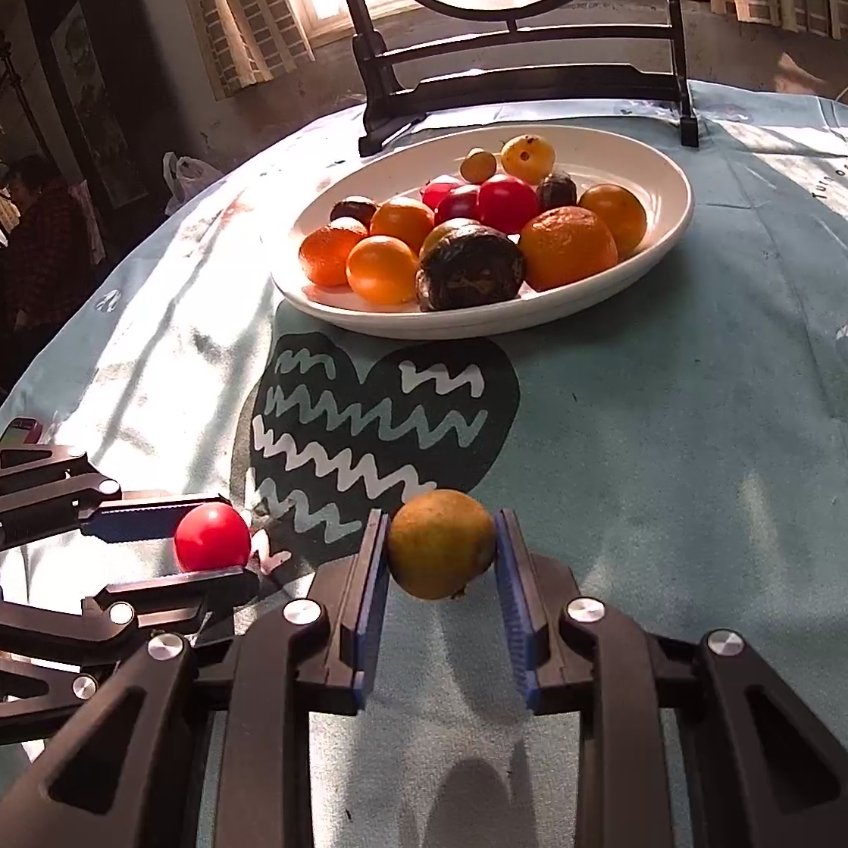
farther object (the white oval plate | the red round fruit @ (214, 535)) = the white oval plate
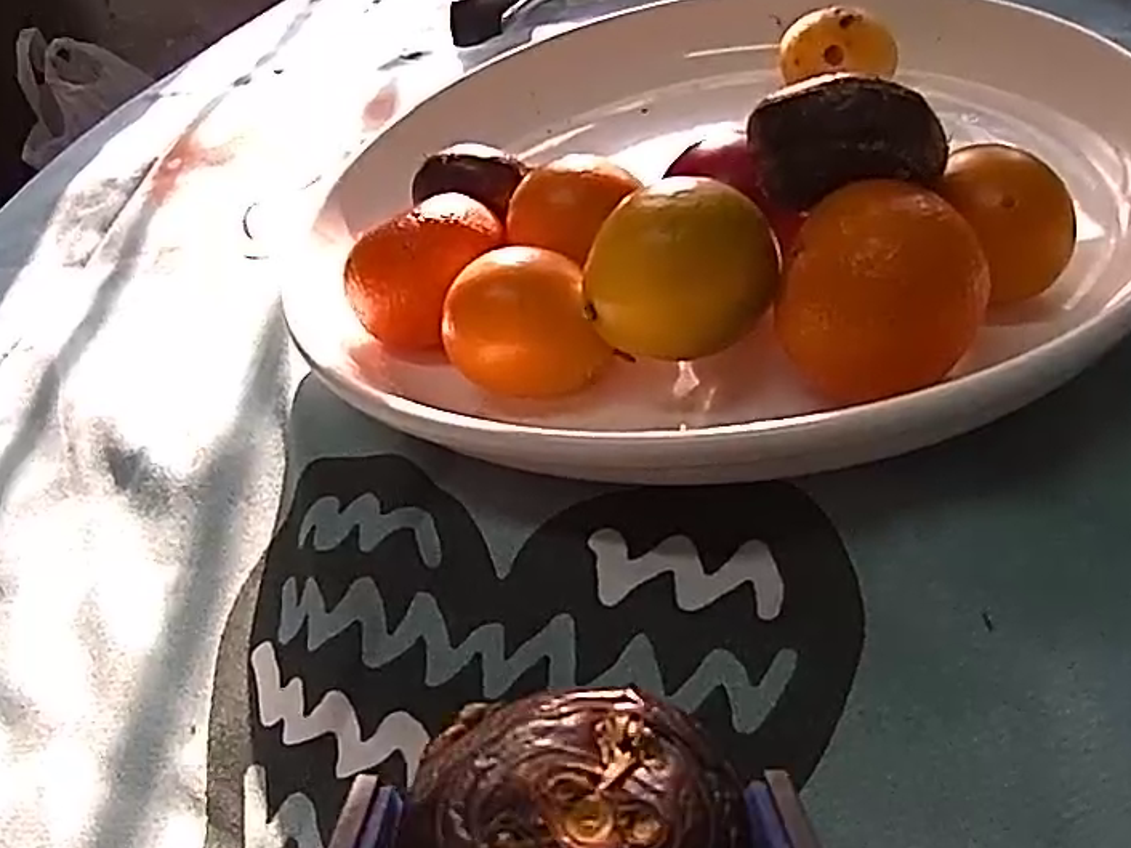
farther object (the golden fruit @ (837, 37) | the white plate) = the white plate
